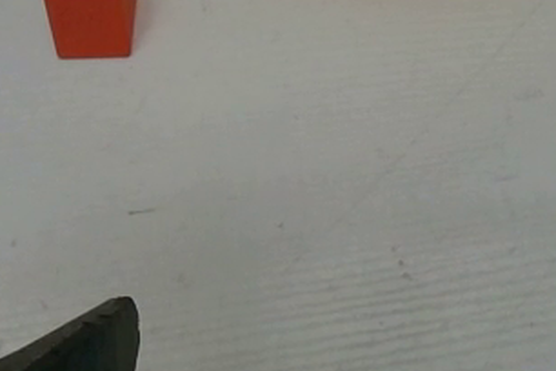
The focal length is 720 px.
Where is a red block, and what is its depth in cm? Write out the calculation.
Pixel: (89, 6)
Endpoints: (48, 15), (133, 15)
Apparent size = 133 - 48 = 85 px
Actual size: about 3.2 cm
Depth = focal length * actual size / apparent size = 720 * 3.2 / 85 = 27.1 cm
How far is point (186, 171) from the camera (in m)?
0.26
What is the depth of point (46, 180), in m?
0.27
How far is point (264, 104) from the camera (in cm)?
26.8
